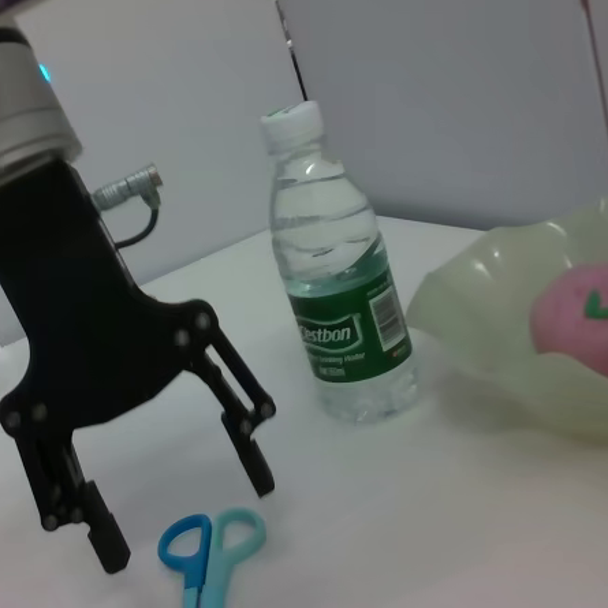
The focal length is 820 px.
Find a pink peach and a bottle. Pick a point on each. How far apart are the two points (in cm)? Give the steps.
Pink peach: at (599, 319), depth ~ 41.5 cm
Bottle: at (339, 287), depth ~ 43.6 cm
Gap in the image plane ~ 12.7 cm
Depth gap = 43.6 - 41.5 = 2.1 cm
Distance = sqrt(gap in the image plane**2 + depth gap**2) = sqrt(12.7**2 + 2.1**2) = 12.9 cm
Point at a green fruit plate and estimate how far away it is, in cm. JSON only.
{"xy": [496, 323], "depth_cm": 48.2}
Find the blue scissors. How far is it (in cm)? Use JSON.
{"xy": [205, 551], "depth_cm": 39.3}
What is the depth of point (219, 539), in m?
0.403
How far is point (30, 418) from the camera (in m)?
0.307
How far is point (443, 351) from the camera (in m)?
0.517
